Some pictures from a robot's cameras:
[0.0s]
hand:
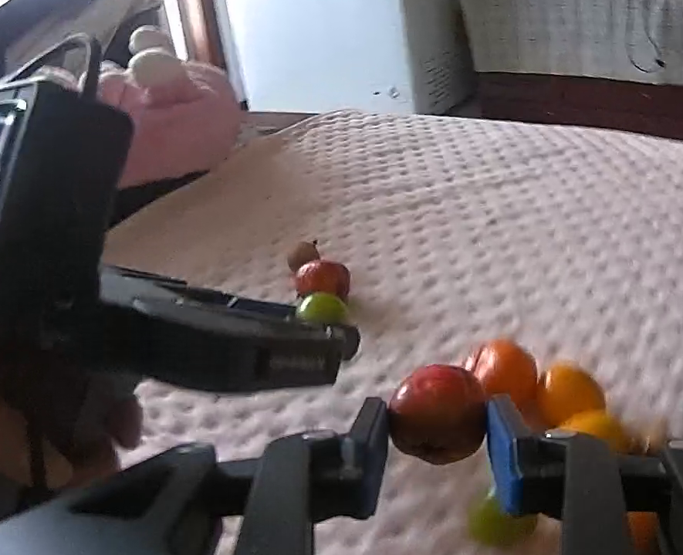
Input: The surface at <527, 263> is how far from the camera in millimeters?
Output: approx. 382 mm
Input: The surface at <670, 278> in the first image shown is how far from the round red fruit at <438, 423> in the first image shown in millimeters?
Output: approx. 279 mm
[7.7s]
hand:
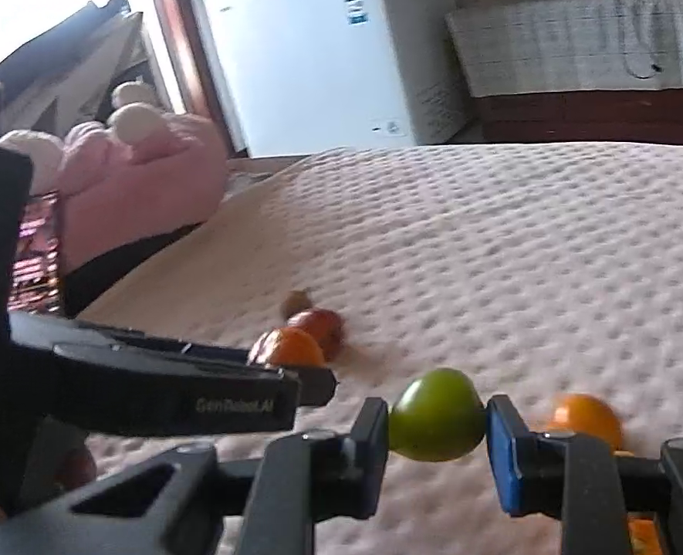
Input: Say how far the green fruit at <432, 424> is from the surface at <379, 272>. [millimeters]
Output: approx. 305 mm
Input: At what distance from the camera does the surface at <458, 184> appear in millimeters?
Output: approx. 539 mm
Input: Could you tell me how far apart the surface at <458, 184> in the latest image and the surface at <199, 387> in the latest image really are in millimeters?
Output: approx. 422 mm
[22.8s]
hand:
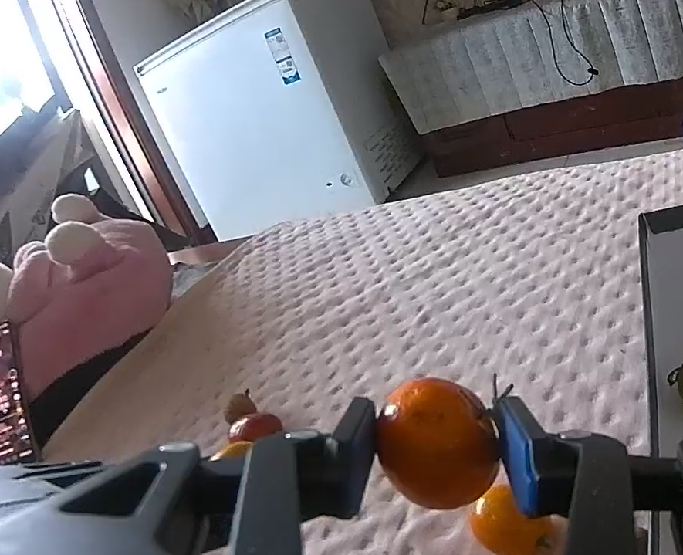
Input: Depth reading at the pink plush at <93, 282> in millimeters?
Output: approx. 569 mm
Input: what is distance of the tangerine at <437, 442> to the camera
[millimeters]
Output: approx. 120 mm
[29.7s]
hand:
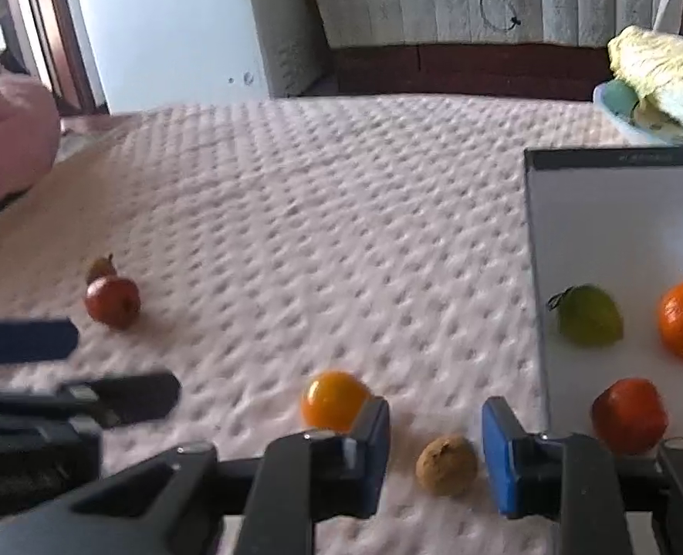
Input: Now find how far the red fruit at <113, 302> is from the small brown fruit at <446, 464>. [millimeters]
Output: approx. 229 mm
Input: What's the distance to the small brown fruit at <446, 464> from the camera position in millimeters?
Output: approx. 202 mm
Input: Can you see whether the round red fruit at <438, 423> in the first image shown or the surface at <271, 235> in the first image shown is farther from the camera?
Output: the surface at <271, 235> in the first image shown
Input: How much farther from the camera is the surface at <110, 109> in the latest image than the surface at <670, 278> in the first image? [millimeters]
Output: 1864 mm
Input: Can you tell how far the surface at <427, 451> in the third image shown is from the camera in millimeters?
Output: approx. 121 mm
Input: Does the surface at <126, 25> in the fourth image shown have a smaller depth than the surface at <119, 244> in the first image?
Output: no
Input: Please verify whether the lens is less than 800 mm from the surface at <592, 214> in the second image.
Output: yes
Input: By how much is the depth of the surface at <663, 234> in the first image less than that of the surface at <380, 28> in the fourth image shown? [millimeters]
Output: 1425 mm
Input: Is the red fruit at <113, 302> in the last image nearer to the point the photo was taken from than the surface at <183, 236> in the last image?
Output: yes
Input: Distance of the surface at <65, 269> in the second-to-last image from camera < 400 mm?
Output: no
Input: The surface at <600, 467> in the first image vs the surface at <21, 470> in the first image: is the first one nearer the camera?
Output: yes
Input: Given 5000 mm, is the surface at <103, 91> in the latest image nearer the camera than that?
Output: yes
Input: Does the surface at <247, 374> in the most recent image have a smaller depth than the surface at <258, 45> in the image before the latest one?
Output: yes
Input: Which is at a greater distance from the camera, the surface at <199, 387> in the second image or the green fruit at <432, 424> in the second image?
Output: the surface at <199, 387> in the second image
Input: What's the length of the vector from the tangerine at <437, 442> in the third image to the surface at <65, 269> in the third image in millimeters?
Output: approx. 563 mm
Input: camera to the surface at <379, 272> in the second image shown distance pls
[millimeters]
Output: approx. 436 mm
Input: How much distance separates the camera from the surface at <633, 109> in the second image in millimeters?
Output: approx. 1576 mm
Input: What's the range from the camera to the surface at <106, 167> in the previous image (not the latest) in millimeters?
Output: approx. 2405 mm
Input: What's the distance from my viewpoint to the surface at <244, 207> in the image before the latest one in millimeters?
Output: approx. 2280 mm
